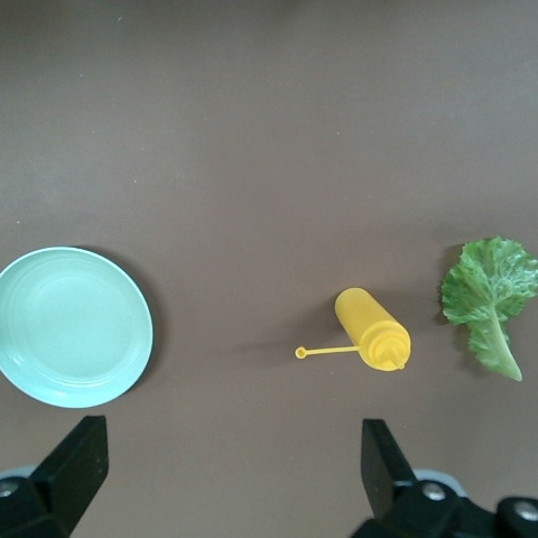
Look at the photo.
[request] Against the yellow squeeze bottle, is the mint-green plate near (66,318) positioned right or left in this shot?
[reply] left
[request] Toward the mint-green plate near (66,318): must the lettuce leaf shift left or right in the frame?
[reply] left
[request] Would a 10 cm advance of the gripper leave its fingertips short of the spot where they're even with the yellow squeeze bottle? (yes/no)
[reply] yes
